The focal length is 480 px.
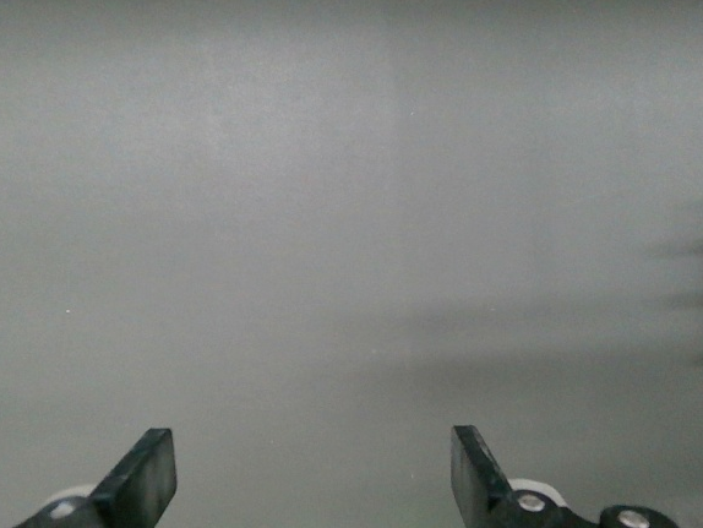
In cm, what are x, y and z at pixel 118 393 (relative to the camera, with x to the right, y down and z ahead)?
(-30.4, 16.9, 60.5)

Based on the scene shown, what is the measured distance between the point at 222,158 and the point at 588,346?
508 mm

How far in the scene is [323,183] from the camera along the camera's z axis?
0.567m

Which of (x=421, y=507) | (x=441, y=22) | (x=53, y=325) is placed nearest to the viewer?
(x=441, y=22)

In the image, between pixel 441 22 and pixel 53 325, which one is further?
pixel 53 325

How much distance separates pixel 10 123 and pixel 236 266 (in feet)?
1.029

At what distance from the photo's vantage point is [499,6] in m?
0.540

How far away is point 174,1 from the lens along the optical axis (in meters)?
0.537

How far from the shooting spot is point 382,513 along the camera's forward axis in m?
0.633

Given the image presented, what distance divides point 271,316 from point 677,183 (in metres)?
0.516

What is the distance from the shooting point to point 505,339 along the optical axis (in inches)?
23.51

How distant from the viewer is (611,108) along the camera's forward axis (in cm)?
55.7

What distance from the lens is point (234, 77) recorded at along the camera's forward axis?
54.9cm

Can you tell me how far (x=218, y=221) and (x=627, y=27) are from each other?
1.705 feet

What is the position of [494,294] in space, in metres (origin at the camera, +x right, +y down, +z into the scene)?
(0.176, 0.038, 0.588)

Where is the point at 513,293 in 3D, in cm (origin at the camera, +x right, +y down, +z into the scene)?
(20.0, 3.7, 58.8)

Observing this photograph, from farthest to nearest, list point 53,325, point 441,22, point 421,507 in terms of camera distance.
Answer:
point 421,507 → point 53,325 → point 441,22

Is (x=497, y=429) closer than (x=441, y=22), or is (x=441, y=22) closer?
(x=441, y=22)

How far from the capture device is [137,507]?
121mm

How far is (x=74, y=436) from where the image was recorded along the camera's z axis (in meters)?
0.614

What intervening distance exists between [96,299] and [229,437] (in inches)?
9.68

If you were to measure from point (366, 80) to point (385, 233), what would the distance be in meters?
0.178

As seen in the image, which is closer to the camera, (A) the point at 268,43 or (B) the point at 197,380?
(A) the point at 268,43
